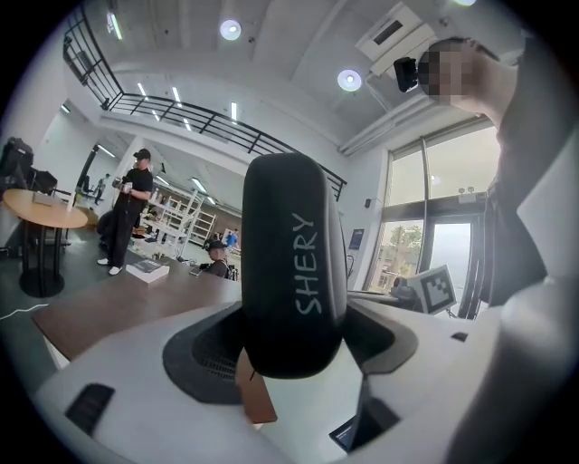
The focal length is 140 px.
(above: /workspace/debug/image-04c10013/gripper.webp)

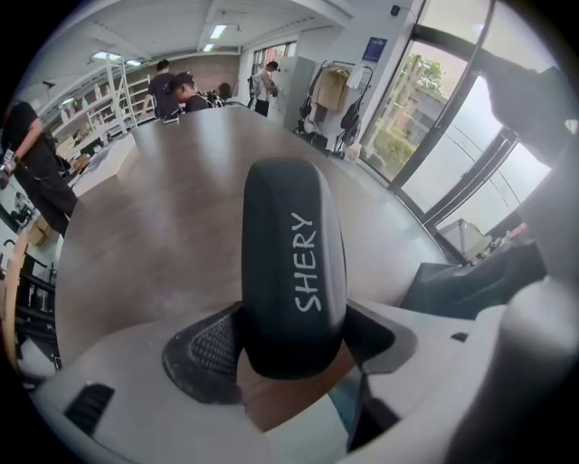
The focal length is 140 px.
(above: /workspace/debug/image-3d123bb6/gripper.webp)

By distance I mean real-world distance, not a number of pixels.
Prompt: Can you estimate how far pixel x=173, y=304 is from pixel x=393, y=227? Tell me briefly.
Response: 0.43 m

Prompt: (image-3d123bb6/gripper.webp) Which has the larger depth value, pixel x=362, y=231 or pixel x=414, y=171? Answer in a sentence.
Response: Pixel x=414, y=171 sits farther back.

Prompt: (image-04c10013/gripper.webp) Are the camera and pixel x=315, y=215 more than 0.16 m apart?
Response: nope

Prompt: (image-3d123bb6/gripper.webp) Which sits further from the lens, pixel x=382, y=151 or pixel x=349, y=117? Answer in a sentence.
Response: Pixel x=382, y=151 is farther.

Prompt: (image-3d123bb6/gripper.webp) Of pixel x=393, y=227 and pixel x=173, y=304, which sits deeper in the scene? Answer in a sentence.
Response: It would be pixel x=393, y=227.

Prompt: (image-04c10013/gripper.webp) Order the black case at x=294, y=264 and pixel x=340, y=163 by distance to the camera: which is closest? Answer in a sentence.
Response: That would be the black case at x=294, y=264.

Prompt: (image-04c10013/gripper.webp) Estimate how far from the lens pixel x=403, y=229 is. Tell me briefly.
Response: Depth: 2.11 m.

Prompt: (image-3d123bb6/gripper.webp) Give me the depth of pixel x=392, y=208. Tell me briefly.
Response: Estimated at 1.72 m.

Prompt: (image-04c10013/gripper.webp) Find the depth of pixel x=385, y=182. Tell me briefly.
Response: Around 2.62 m.

